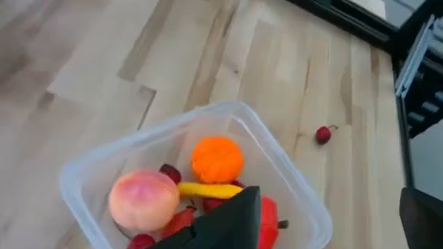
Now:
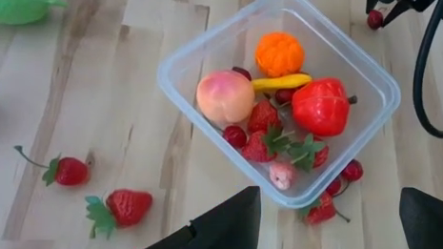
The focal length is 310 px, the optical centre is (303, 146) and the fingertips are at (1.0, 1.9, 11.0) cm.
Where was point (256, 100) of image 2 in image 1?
[179, 207]
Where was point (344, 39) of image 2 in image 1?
[286, 162]
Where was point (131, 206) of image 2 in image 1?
out of view
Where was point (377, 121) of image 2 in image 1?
out of view
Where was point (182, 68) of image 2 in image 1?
[97, 168]
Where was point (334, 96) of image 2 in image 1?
[265, 219]
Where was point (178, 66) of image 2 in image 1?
[92, 167]
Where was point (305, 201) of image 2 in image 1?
out of view
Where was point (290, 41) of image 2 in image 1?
[231, 149]
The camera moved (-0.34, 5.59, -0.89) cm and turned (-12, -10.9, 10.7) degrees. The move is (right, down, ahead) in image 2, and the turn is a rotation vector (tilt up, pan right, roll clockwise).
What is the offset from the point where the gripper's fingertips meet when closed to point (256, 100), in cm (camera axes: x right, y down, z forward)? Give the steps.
Match in image 1: (179, 207)
Lens distortion: small
With the camera's turn undone = (179, 207) rotated by (12, 10.9, -10.7) degrees = (252, 155)
Parallax in y = 155 − 100 = 55 px
Pixels from centre = 155 − 146 = 9 px
Depth = (focal length × move down − pixels from centre × move ahead) / parallax = (310 × 5.59 − 9 × (-0.89)) / 55 = (1732.9 − (-8.01)) / 55 = 1740.91 / 55 = 31.7 cm
Right of the camera = (x − centre x) × depth / focal length = (256 − 303) × 31.7 / 310 = -4.8 cm
Down from the camera = (y − centre y) × depth / focal length = (100 − 146) × 31.7 / 310 = -4.7 cm
Offset = (right, down, depth) − fingertips = (-4.8, -4.7, 31.7) − (1.0, 1.9, 11.0) = (-5.8, -6.6, 20.7) cm
Between the fingers? no
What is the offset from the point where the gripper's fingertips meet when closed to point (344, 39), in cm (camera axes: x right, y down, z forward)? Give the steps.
Match in image 1: (286, 162)
Lens distortion: small
With the camera's turn undone = (286, 162) rotated by (12, 10.9, -10.7) degrees = (342, 94)
Parallax in y = 94 − 39 = 55 px
Pixels from centre = 94 − 146 = -52 px
Depth = (focal length × move down − pixels from centre × move ahead) / parallax = (310 × 5.59 − (-52) × (-0.89)) / 55 = (1732.9 − 46.28) / 55 = 1686.62 / 55 = 30.7 cm
Right of the camera = (x − centre x) × depth / focal length = (344 − 303) × 30.7 / 310 = 4.1 cm
Down from the camera = (y − centre y) × depth / focal length = (39 − 146) × 30.7 / 310 = -10.6 cm
Offset = (right, down, depth) − fingertips = (4.1, -10.6, 30.7) − (1.0, 1.9, 11.0) = (3.1, -12.5, 19.7) cm
Between the fingers? no
